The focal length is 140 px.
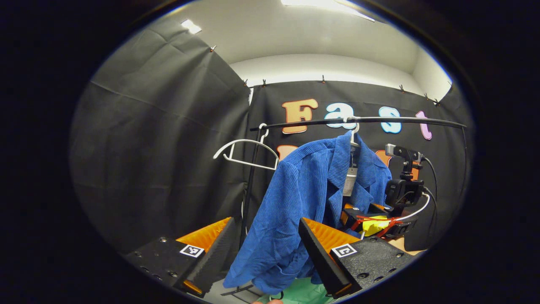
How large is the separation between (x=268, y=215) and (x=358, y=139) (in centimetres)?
32.7

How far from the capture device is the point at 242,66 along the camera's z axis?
1890 mm

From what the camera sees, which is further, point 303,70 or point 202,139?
point 303,70

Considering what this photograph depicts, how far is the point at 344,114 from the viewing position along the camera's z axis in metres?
0.817

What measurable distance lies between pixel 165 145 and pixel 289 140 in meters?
0.773

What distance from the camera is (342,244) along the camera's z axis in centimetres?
7.3

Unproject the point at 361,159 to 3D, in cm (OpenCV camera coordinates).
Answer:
(24.7, 1.7, 30.2)

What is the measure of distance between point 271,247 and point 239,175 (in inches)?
33.08

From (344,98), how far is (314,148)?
0.852 m

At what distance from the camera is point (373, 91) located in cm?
74.9

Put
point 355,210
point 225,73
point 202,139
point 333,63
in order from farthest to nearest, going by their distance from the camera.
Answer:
point 333,63
point 225,73
point 202,139
point 355,210

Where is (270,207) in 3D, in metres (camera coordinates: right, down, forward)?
(0.001, 0.123, 0.258)

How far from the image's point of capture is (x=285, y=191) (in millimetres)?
256

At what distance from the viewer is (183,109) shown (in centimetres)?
54.1

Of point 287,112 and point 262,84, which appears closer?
point 287,112

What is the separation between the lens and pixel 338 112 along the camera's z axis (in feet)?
2.740

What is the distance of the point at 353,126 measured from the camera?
0.777m

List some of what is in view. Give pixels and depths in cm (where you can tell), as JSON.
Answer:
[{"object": "green hamper", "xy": [295, 293]}, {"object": "blue corduroy jacket", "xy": [295, 198], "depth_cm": 24.8}, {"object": "empty white hanger", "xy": [247, 153]}, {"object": "black rail", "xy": [379, 120], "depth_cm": 27.5}]
